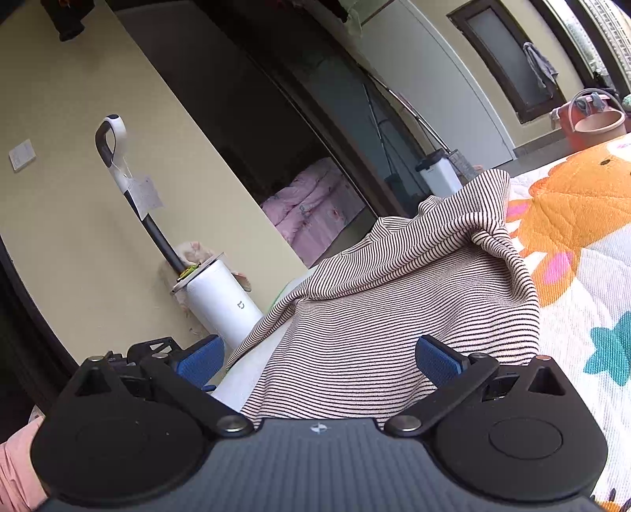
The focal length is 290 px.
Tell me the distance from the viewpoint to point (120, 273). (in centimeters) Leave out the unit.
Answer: 65.5
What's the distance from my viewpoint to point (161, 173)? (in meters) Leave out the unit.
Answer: 0.791
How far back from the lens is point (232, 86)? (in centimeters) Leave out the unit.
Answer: 162.0
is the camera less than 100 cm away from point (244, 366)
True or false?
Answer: true
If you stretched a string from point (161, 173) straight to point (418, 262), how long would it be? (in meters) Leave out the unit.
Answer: 0.827
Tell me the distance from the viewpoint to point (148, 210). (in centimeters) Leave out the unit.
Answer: 58.8
